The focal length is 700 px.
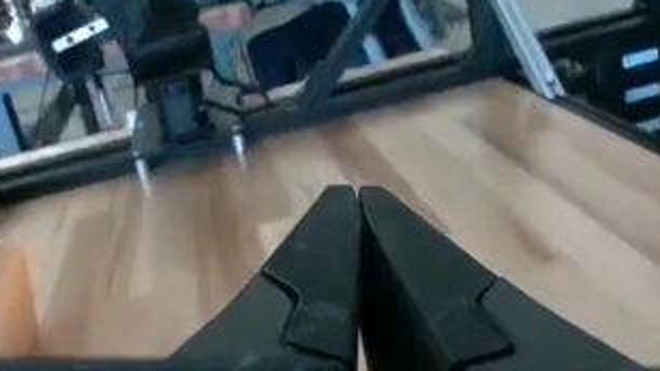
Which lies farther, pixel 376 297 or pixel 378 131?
pixel 378 131

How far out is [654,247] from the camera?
45.2 cm

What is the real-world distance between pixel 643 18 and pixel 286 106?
45.4 cm

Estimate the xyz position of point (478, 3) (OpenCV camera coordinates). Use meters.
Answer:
(0.171, -0.210, 0.791)

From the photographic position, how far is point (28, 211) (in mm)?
718

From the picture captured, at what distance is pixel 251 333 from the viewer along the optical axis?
0.065m

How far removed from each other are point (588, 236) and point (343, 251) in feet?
1.413

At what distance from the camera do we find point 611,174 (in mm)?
549

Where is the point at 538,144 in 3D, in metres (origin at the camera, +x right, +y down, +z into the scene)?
(0.185, -0.037, 0.627)

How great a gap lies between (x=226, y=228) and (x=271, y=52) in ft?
6.085

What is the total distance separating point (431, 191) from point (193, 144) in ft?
0.989

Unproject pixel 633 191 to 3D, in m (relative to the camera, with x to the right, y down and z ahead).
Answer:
(0.221, 0.004, 0.519)

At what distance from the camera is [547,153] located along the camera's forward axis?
60.9 centimetres

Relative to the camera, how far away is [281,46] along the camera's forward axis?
7.807 ft

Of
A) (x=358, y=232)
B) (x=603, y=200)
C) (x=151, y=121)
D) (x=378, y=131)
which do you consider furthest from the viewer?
(x=151, y=121)

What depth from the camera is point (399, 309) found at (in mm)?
81

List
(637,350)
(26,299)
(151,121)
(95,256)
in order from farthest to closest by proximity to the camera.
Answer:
(151,121), (95,256), (26,299), (637,350)

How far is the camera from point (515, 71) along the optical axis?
0.813m

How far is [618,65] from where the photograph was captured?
2.786 feet

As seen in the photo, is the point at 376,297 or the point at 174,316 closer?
the point at 376,297

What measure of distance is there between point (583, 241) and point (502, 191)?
0.097m

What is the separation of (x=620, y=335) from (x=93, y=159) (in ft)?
1.922

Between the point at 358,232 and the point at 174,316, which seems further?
the point at 174,316
